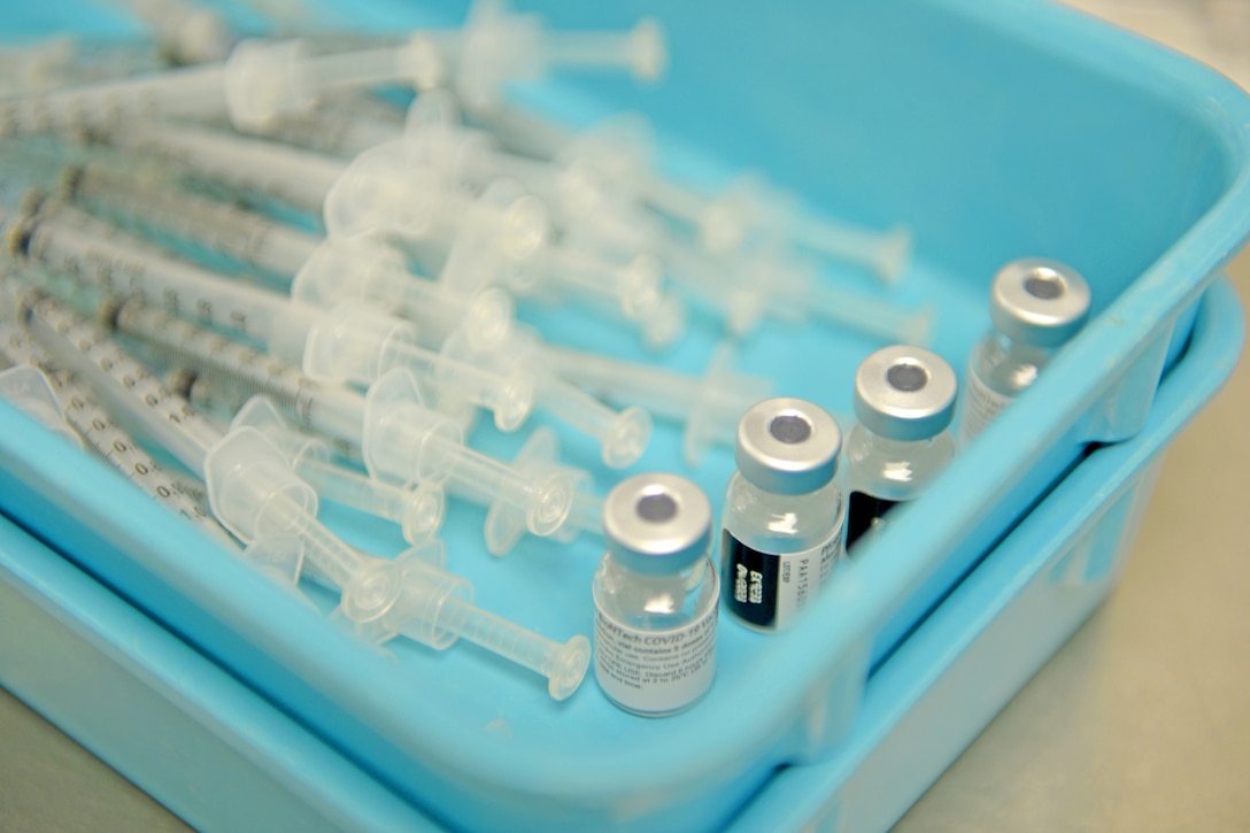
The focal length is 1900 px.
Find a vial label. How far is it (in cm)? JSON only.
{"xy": [655, 663], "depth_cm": 25.3}
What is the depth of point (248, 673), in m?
0.248
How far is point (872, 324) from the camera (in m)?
0.316
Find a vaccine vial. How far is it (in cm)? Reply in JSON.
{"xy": [656, 596], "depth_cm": 25.4}
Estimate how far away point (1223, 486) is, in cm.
31.8
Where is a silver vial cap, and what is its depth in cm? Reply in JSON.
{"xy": [787, 446], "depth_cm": 25.1}
